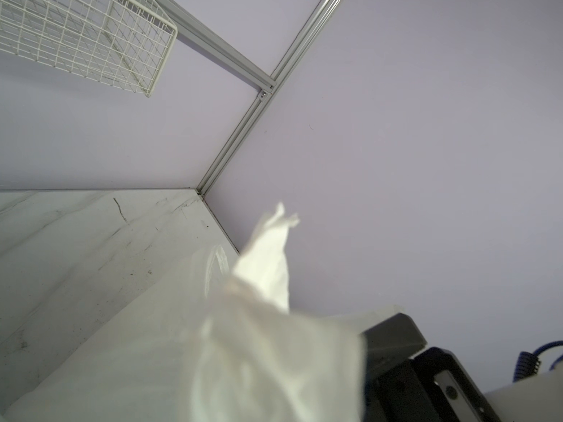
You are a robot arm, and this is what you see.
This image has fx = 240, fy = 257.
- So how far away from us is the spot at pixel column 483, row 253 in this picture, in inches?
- 21.4 in
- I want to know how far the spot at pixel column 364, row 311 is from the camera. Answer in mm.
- 650 mm
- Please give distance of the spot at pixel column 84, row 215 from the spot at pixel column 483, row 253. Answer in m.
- 0.812 m
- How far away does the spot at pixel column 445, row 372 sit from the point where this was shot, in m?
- 0.150 m
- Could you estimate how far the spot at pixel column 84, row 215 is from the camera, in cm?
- 45.3 cm
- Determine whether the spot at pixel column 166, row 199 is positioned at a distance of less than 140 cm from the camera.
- yes
